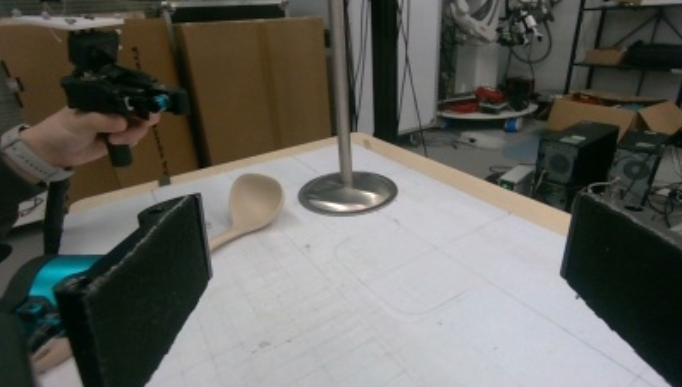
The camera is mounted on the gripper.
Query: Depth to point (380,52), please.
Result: 140.1 cm
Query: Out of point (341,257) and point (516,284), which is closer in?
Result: Point (516,284)
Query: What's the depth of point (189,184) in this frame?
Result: 62.8 cm
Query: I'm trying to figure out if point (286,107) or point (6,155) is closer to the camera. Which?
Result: Point (6,155)
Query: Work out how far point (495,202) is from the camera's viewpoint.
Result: 51.0 cm
